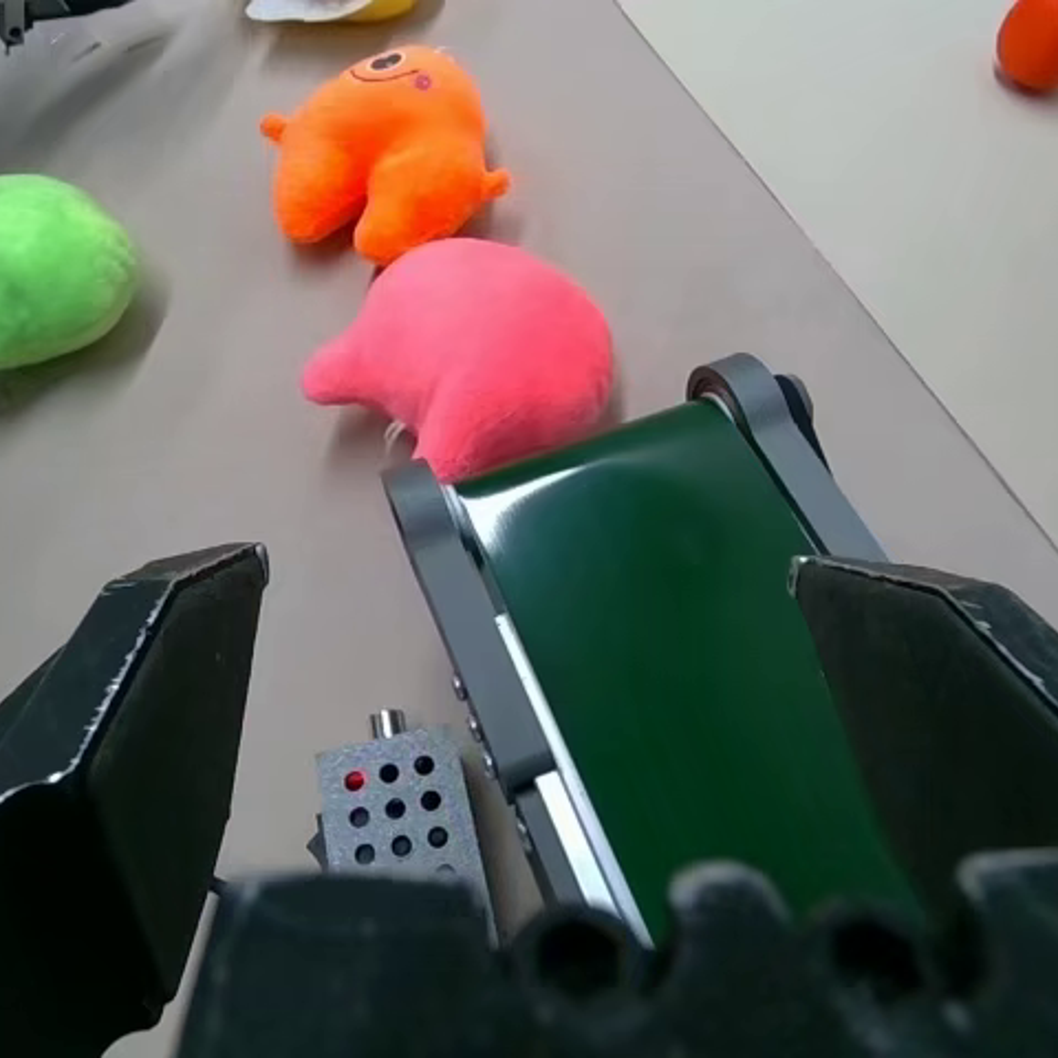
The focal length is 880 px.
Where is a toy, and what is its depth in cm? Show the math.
Pixel: (384, 144)
Edges: (277, 207), (481, 113)
Span in the image = √((481 - 277)² + (207 - 113)²) = 225 px
Actual span ≈ 9.5 cm
Depth = focal length × actual span / span in the image = 880 × 9.5 / 225 = 37.2 cm
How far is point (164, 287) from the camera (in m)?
0.36
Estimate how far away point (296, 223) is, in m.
0.35
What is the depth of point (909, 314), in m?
0.34
